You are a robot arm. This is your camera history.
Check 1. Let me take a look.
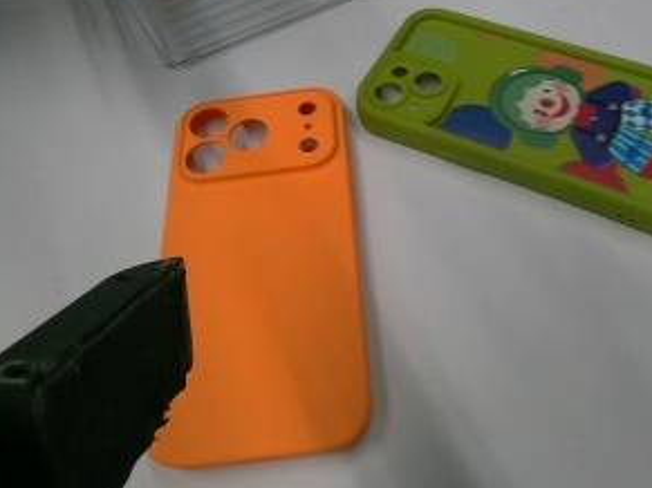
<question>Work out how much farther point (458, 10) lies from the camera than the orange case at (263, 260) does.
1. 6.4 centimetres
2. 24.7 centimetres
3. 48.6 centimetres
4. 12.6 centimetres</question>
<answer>1</answer>
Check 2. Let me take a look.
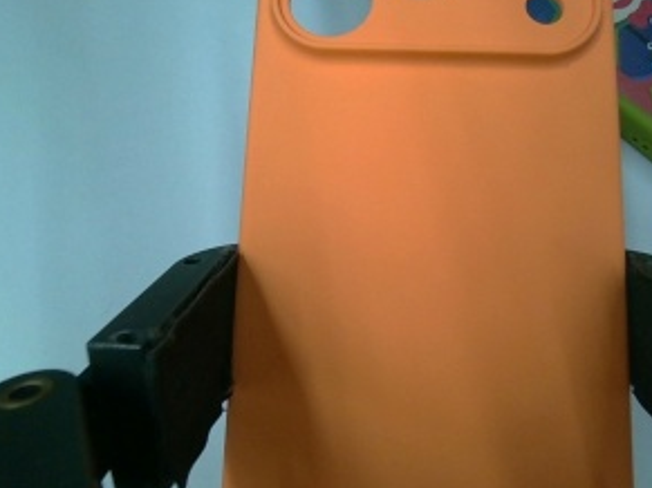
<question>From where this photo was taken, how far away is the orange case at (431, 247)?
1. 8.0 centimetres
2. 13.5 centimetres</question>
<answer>1</answer>
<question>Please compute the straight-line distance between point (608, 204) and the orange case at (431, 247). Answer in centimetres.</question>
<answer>3.1 centimetres.</answer>
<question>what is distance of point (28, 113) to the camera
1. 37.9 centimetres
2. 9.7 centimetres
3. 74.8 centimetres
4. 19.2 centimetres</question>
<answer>4</answer>
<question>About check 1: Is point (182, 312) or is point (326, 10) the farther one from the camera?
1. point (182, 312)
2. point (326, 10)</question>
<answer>2</answer>
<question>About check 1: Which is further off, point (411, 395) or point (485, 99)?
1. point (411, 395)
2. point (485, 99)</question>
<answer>2</answer>
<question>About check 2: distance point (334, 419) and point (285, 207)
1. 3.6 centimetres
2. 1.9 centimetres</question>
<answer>1</answer>
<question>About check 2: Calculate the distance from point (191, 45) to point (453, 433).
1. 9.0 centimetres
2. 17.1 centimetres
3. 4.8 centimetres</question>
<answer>2</answer>
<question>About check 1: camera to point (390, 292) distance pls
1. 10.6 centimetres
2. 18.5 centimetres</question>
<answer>2</answer>
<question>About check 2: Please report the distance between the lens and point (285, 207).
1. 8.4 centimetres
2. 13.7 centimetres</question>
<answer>1</answer>
